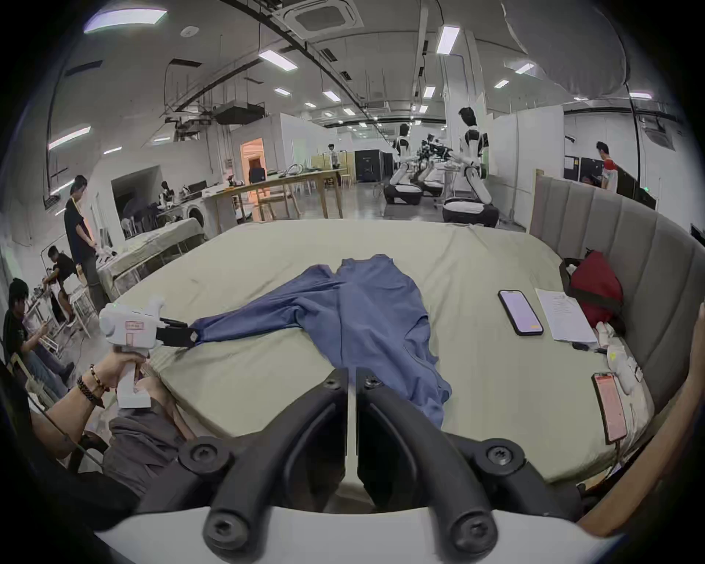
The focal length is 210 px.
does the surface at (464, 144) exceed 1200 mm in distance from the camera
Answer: yes
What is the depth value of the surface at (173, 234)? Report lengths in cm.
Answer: The surface at (173, 234) is at a depth of 150.5 cm.
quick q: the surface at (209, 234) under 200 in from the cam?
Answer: yes
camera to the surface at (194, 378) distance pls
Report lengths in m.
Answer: Looking through the camera, the surface at (194, 378) is about 0.303 m away.
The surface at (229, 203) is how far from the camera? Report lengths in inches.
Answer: From the viewpoint of this photo, the surface at (229, 203) is 101.5 in away.
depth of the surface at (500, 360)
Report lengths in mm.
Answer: The depth of the surface at (500, 360) is 308 mm.
